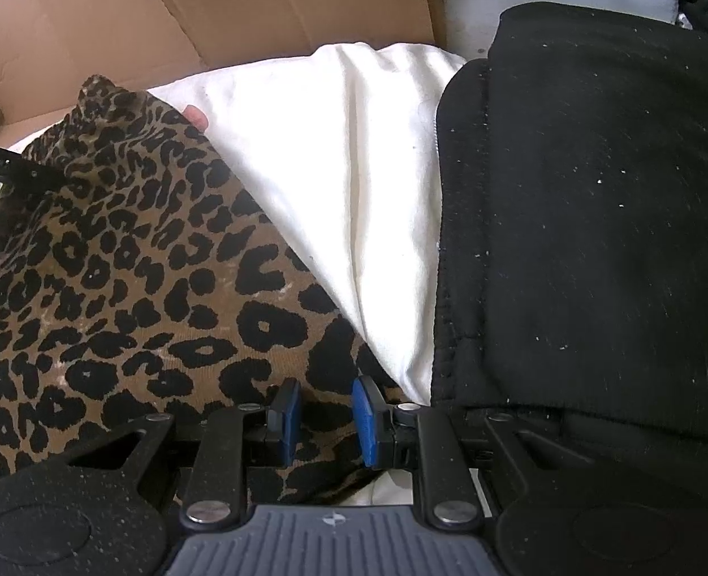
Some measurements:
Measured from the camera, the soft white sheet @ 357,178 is 8.1 in away.
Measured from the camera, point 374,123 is 8.9 in away.
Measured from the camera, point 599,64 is 7.6 in away.
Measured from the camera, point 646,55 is 7.4 in away.
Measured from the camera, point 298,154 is 9.2 in away.
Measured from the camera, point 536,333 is 5.7 in away.
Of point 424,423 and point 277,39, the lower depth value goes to point 424,423.
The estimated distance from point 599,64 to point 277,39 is 9.7 in.
